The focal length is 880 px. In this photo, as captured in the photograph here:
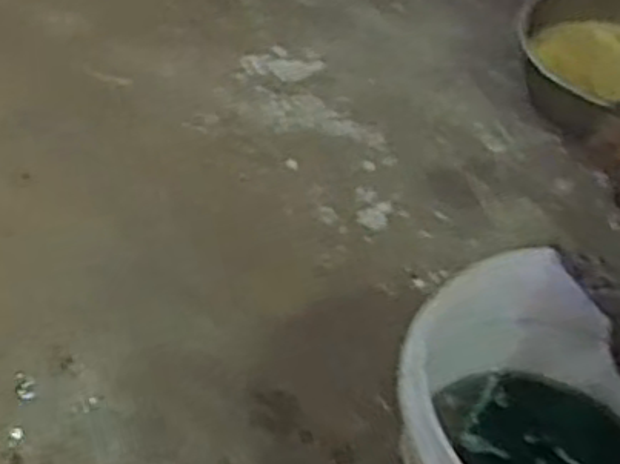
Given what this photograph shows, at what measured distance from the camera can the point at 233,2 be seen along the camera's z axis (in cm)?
138.2

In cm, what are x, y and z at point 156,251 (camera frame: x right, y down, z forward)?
(-18.1, 2.3, 102.6)

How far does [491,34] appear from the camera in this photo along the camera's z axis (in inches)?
53.92

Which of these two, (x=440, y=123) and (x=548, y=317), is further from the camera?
(x=440, y=123)

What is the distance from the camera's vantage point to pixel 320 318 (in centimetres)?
99.5

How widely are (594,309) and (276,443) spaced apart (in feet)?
1.08

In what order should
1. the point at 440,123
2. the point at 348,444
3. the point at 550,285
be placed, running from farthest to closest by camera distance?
1. the point at 440,123
2. the point at 348,444
3. the point at 550,285

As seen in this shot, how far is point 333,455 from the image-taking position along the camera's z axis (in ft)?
3.02

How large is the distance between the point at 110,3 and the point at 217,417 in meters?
0.67

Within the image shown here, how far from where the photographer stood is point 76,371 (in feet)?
3.04

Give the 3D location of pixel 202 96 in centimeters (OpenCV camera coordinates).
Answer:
(-15.7, -19.9, 126.8)

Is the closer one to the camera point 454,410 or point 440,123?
point 454,410

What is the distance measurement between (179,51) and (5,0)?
0.29 metres

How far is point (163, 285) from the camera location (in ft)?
3.32

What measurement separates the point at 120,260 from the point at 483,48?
67.4 cm

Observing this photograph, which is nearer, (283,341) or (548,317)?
(548,317)

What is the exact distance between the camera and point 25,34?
1.20 metres

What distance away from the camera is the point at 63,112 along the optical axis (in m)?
1.11

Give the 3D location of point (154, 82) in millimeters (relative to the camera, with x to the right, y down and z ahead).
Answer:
(-228, -220, 1263)

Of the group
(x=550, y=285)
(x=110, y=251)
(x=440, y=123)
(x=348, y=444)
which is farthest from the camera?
(x=440, y=123)

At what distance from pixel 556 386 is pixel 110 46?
2.516 ft

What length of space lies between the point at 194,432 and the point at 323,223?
0.29 m

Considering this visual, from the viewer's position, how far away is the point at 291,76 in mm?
1210
